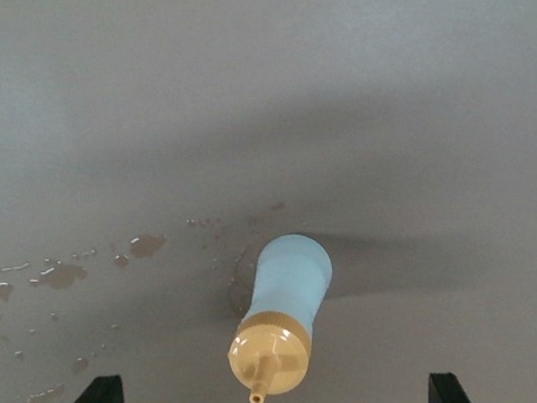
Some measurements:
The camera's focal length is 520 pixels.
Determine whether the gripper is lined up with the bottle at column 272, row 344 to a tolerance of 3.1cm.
No.

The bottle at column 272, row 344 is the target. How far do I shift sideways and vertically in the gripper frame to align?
Left by 14mm and down by 59mm.

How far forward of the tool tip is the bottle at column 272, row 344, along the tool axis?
About 167mm.

